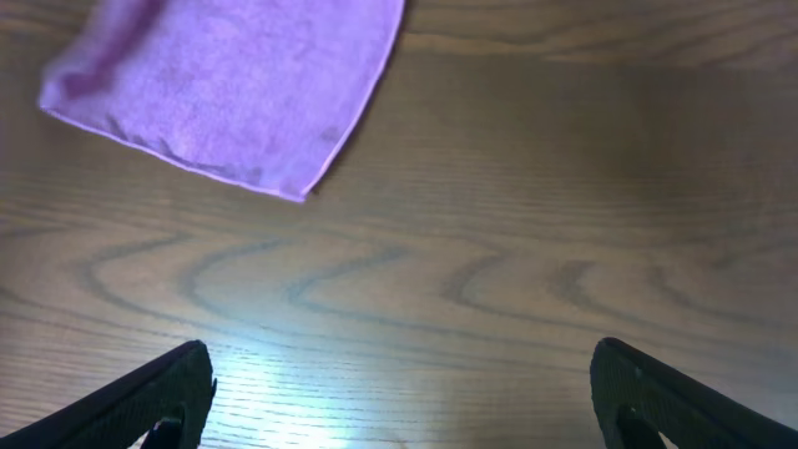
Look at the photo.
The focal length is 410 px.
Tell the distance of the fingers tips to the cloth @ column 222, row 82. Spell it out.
Thirty-six centimetres.
